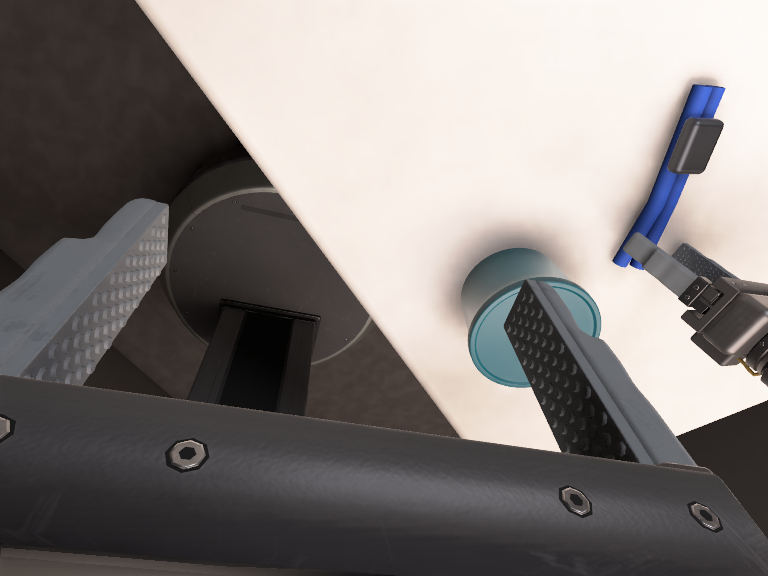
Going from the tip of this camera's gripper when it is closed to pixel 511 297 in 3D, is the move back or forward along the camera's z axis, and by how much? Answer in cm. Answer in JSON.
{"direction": "forward", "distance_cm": 28.7}

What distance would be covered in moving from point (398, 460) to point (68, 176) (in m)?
1.394

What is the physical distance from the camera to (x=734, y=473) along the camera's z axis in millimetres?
1529

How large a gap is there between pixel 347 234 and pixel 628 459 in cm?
40.9

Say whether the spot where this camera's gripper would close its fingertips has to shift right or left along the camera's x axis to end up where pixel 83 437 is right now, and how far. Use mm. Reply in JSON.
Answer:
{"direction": "left", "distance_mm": 24}

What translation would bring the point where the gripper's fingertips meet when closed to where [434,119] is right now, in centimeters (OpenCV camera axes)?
(5.6, -14.7, 28.2)

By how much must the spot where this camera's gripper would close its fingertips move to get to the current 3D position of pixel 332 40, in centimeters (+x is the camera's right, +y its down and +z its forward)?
(-3.2, -19.9, 24.4)

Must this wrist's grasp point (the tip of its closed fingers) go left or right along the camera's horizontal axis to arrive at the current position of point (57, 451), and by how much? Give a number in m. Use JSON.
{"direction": "left", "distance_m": 0.025}

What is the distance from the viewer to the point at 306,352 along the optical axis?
3.362 feet

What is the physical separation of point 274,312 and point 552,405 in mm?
1028

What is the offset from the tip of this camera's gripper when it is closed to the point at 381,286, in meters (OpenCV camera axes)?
(0.007, 0.004, 0.370)

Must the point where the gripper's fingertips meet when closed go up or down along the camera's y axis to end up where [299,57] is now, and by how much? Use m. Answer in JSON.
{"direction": "up", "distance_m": 0.187}

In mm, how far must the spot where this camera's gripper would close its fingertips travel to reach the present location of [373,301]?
380

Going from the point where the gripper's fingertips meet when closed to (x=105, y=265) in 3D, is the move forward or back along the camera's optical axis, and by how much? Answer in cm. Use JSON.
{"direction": "back", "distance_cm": 4.8}

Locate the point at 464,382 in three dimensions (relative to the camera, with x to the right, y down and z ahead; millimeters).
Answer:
(101, 119, 603)

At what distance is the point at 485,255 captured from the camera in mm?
511

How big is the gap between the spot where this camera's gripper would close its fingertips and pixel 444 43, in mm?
326

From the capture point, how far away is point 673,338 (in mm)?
587

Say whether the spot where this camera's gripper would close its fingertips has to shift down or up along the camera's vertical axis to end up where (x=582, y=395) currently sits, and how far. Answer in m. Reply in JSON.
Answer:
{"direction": "down", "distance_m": 0.031}

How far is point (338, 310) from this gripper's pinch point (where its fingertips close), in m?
0.983
